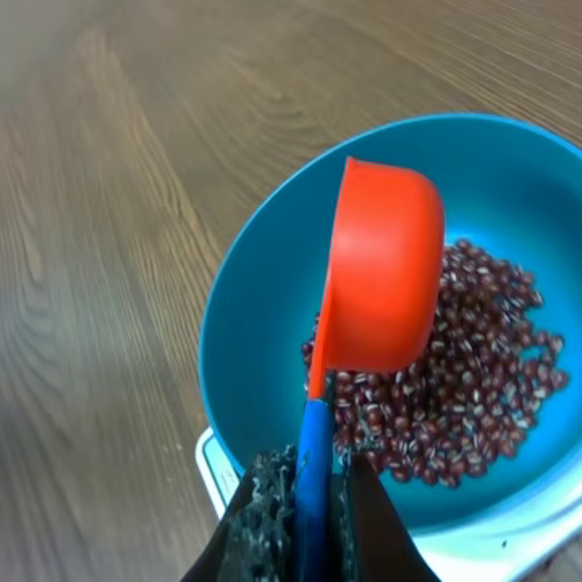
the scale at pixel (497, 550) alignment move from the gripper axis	Right by 2.6 in; down by 4.3 in
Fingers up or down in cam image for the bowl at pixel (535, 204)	Up
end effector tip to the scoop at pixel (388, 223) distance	2.7 in
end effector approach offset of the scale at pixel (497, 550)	2.9 in
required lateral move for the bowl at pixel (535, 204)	Right
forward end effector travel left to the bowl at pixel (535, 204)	5.8 in
